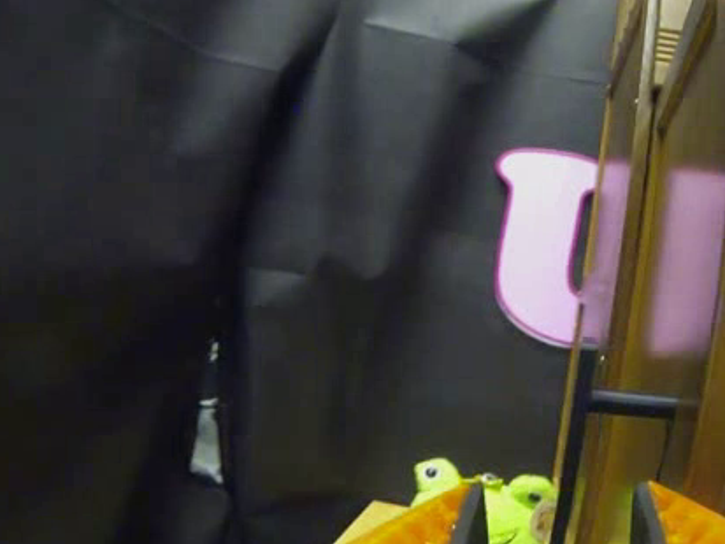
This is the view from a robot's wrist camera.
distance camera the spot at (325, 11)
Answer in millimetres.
about 616 millimetres
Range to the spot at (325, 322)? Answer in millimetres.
about 685 millimetres
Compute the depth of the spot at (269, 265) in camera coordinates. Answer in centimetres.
about 63.4 centimetres
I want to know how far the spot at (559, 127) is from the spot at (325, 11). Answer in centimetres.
about 36.9 centimetres
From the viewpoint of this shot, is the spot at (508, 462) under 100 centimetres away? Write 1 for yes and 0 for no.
1
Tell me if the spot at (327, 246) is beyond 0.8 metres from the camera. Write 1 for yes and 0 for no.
0
